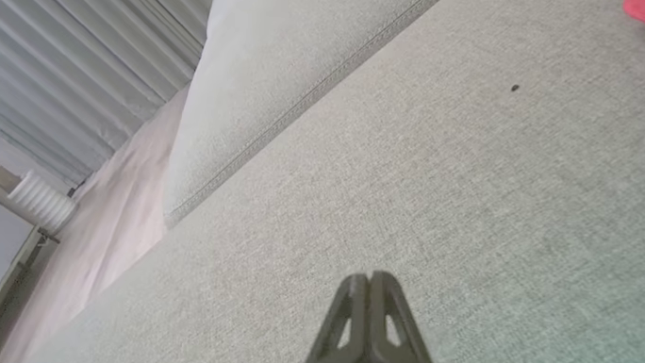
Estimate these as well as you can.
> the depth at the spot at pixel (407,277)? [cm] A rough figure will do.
17cm
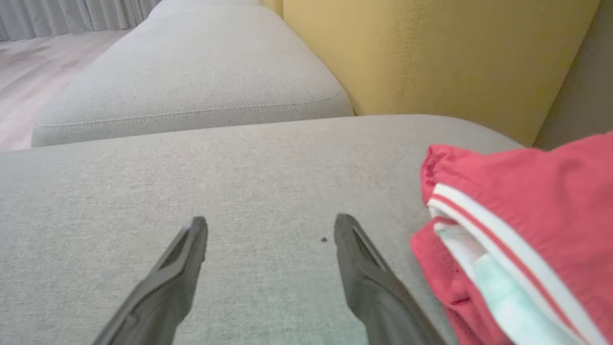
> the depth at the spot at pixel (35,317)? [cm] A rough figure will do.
14cm
